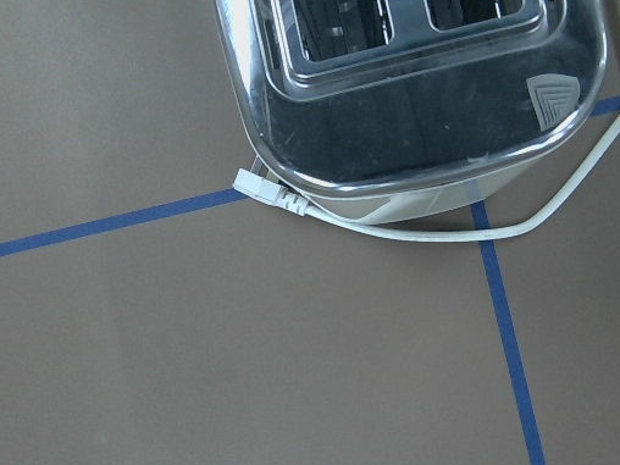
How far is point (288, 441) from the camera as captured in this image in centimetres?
39.5

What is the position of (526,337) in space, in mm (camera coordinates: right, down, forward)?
(148, 72, 378)

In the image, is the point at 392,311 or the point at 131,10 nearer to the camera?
the point at 392,311

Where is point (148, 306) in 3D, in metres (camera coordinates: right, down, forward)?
(-0.116, 0.054, 0.416)

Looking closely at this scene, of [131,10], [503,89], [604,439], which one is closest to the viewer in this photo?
[503,89]

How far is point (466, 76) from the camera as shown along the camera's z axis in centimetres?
20.9

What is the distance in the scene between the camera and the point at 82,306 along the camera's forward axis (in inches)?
16.66

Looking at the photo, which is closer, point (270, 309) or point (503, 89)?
point (503, 89)

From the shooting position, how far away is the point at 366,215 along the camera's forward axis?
1.092 feet

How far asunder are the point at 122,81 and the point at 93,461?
0.913ft

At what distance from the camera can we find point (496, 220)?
0.386m

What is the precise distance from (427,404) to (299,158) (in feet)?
0.775

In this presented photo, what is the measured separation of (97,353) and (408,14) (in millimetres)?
329

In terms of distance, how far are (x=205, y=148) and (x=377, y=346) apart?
187mm

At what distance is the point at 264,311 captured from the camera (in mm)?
403

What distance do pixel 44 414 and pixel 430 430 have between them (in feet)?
0.915

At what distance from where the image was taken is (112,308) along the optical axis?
42.0cm

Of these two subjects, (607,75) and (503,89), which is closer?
(503,89)

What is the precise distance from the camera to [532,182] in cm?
38.4

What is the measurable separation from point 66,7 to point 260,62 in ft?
0.952

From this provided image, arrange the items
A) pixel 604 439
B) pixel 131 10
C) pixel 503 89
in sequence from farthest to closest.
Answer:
pixel 131 10
pixel 604 439
pixel 503 89

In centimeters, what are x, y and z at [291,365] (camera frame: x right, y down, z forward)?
(-1.3, 9.4, 39.8)

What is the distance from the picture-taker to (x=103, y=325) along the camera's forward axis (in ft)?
1.378
